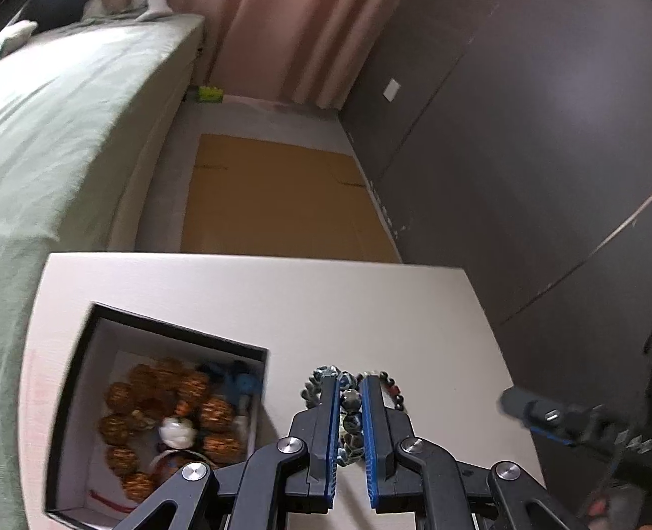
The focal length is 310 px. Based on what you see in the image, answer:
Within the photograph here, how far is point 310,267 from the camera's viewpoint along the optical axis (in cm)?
26.9

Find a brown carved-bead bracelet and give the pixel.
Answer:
[216,414]

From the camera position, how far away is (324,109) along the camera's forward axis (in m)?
1.55

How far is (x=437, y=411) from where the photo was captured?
0.725 ft

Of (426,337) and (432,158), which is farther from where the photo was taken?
(432,158)

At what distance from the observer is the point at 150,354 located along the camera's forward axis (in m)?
0.15

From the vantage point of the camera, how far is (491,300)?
66.4 cm

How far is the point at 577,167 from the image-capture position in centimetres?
46.1

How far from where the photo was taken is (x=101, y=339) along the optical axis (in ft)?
0.44

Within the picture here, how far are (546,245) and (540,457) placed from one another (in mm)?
473

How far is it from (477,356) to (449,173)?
0.69 metres

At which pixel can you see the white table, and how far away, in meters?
(256, 298), 0.232 meters

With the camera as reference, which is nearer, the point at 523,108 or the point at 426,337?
the point at 426,337

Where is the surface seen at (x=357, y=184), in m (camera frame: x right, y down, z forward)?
(0.121, -0.319, 1.196)

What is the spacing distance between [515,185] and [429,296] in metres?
0.51

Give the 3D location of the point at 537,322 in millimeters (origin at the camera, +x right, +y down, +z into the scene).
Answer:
(450, 110, 540)

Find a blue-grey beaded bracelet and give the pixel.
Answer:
(350, 421)

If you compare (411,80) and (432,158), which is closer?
(432,158)

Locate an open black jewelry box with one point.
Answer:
(71, 408)

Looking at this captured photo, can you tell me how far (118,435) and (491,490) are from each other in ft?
0.54

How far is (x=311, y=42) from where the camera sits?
3.748ft
